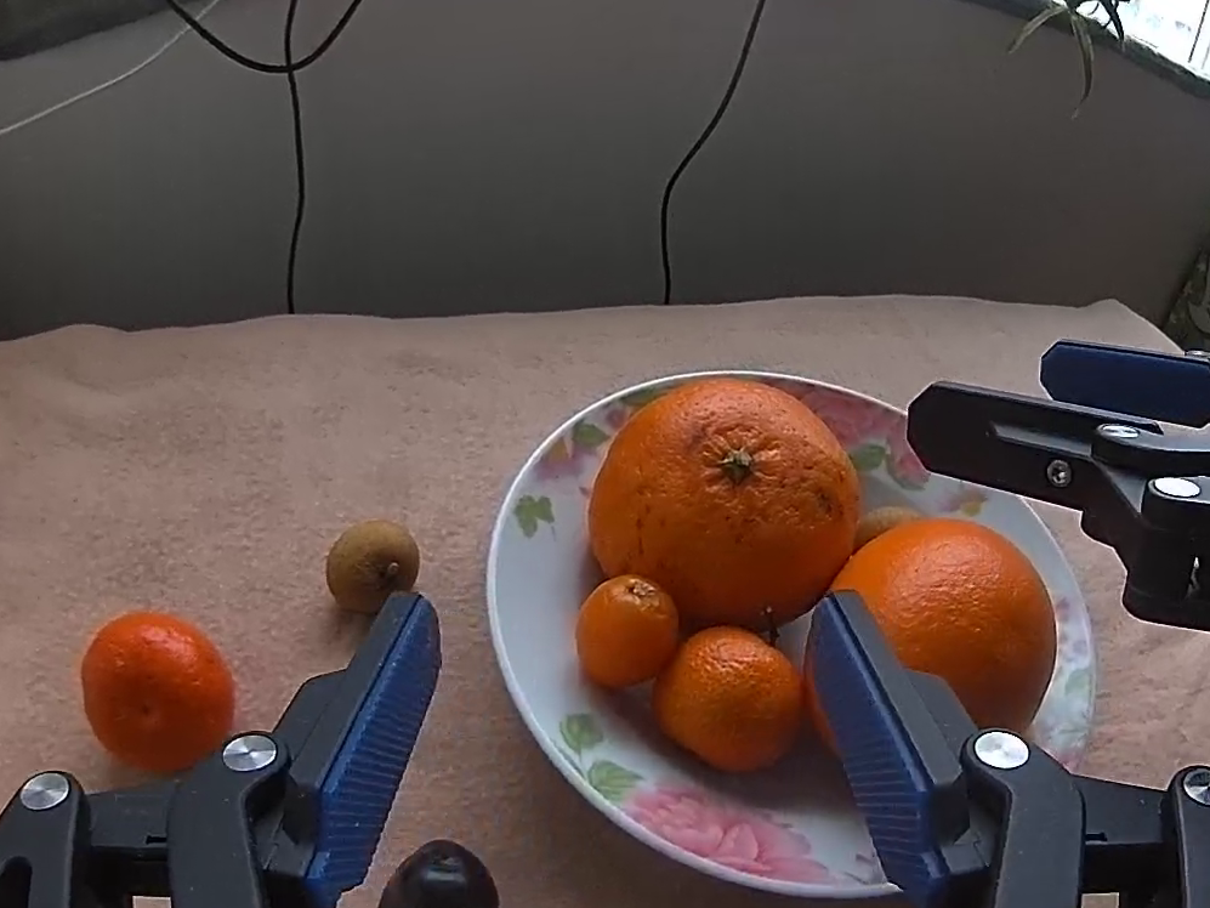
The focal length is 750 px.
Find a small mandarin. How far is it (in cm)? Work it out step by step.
Position in the image: (625, 631)
Endpoints: (576, 646), (678, 615)
Apparent size = √((678 − 576)² + (646 − 615)²) = 107 px
Physical size ≈ 2.5 cm
Distance = focal length × physical size ÷ apparent size = 750 × 2.5 ÷ 107 = 17.5 cm
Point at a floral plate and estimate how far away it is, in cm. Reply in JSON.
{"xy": [726, 832], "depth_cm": 14.2}
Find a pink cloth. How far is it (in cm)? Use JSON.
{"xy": [155, 407], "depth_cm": 24.4}
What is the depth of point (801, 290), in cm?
54.4
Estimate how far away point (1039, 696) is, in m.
0.149
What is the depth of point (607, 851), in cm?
15.7
